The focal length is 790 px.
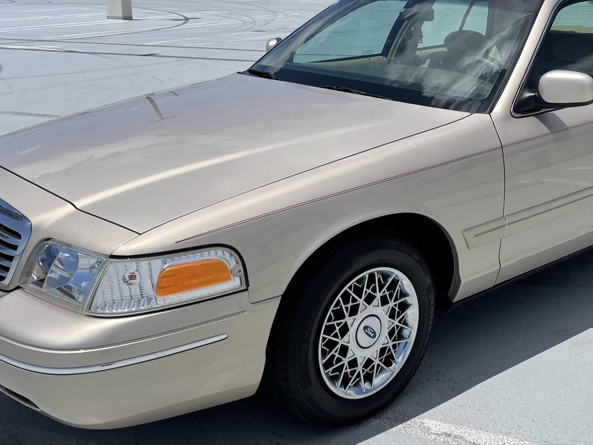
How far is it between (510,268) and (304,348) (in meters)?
1.19

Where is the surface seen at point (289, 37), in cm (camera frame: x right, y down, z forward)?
(-4, -106, 452)

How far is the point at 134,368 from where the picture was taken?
2.47 metres

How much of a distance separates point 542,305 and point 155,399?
2340mm

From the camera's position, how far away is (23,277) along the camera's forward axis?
8.76 ft

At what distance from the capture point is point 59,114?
342 inches

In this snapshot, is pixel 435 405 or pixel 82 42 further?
pixel 82 42

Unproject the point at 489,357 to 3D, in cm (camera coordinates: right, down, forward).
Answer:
(89, 62, 360)

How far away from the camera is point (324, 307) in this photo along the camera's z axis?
281 centimetres

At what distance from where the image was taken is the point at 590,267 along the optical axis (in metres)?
4.59

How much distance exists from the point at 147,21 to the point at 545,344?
20.2m

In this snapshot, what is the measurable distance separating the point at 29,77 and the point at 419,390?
9857 millimetres

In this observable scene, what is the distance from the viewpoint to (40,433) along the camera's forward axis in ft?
10.3

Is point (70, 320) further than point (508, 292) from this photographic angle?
No

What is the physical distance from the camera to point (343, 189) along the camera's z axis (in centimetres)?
278

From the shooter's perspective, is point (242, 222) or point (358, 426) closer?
point (242, 222)

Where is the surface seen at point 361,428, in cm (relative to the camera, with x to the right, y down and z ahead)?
(26, 81, 311)

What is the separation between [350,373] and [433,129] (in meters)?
1.02

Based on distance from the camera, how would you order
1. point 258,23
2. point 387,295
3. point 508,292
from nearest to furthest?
point 387,295, point 508,292, point 258,23

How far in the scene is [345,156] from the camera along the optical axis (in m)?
2.90

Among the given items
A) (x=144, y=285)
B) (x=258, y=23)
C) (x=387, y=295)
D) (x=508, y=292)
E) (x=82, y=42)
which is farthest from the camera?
(x=258, y=23)

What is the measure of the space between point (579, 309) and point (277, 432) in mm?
1837

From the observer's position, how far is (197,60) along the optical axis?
13.1m
